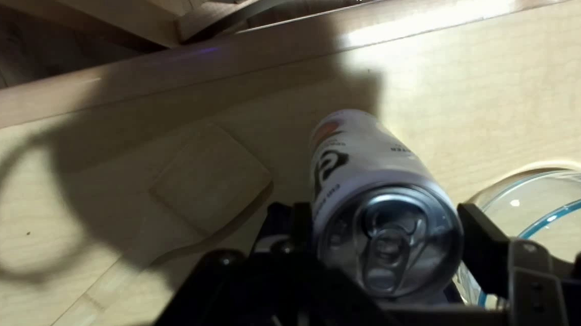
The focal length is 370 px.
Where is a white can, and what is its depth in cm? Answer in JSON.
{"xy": [361, 155], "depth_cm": 15.9}
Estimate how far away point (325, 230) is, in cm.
13.8
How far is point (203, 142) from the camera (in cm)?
26.8
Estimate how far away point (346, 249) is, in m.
0.142
